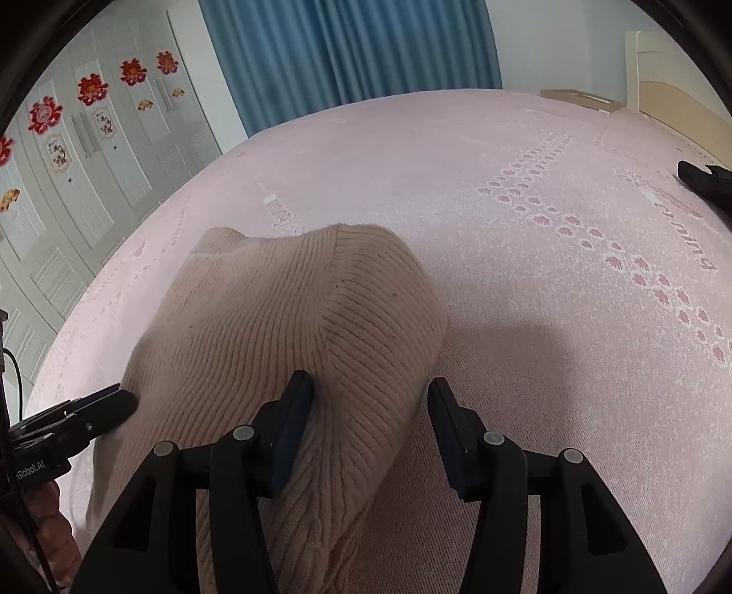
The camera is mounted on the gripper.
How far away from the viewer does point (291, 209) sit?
32.8 centimetres.

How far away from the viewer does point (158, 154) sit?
128.3 centimetres.

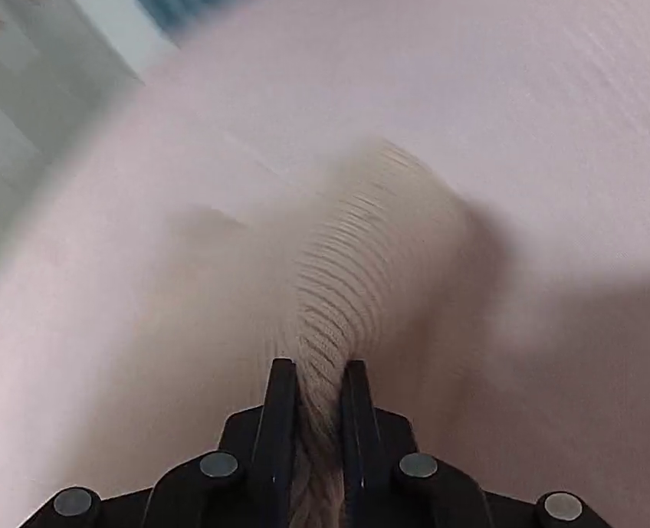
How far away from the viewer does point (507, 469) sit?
15.9 centimetres.

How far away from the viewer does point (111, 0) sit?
198.6 centimetres.

